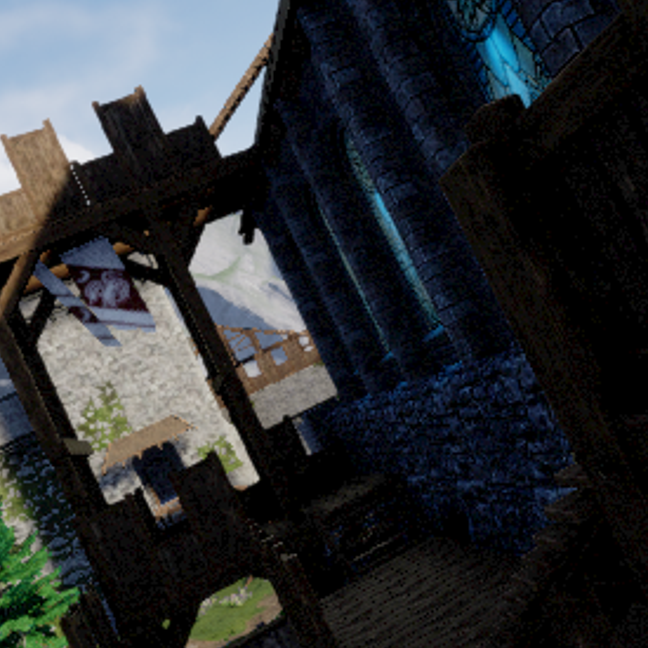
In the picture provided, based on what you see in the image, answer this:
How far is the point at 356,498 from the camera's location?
16135 millimetres

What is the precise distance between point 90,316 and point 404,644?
10.2 meters

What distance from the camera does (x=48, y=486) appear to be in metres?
50.0

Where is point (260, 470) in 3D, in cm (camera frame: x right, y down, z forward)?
(-154, 366, 1893)

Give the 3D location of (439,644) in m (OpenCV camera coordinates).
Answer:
(1.47, 4.02, 9.41)

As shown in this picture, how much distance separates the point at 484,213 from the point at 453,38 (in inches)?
268

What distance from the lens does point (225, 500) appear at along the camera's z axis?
15.8 metres

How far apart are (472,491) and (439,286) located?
353 centimetres

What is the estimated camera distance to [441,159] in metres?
9.08

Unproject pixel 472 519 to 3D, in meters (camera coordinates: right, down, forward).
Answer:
(2.49, 3.25, 12.42)

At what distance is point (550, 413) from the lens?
8864 mm

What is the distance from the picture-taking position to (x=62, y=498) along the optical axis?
164 feet

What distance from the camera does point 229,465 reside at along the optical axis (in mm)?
49300

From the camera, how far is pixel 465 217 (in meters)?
2.74

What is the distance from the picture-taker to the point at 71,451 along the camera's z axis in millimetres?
15386

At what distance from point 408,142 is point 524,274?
858 centimetres

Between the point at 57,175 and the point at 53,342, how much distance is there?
34.5 m

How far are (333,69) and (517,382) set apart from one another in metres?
5.37
